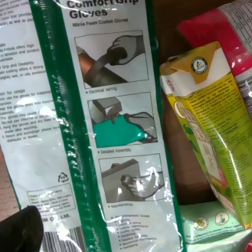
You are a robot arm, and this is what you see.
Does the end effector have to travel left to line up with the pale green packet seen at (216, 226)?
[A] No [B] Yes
A

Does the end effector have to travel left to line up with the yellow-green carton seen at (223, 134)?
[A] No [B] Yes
A

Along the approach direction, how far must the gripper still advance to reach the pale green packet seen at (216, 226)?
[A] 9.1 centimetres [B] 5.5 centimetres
A

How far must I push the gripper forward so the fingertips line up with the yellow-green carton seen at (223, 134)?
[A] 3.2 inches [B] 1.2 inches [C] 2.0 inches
A

